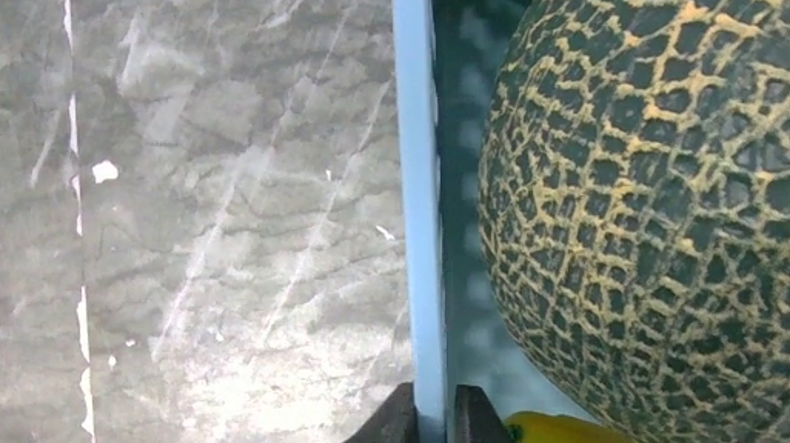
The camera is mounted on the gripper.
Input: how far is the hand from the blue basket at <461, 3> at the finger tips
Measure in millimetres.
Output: 109
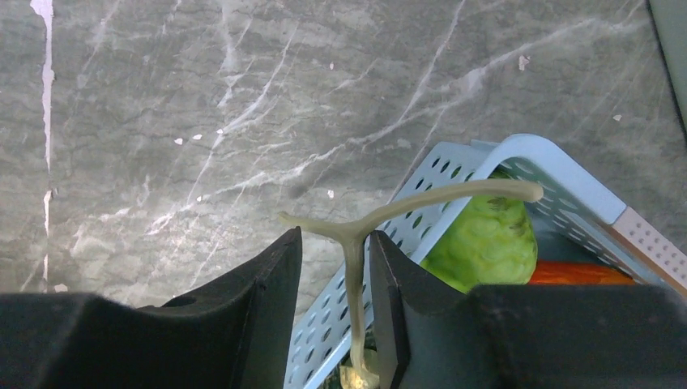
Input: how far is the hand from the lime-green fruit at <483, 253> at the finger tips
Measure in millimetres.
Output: 68
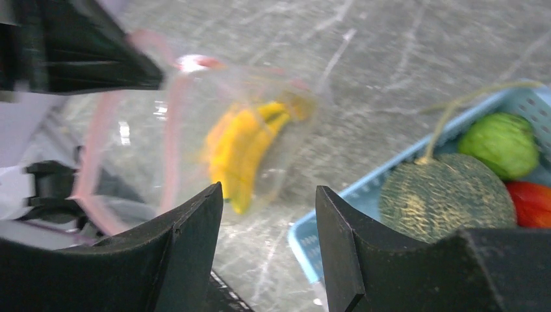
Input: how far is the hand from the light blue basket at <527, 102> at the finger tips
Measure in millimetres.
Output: 292
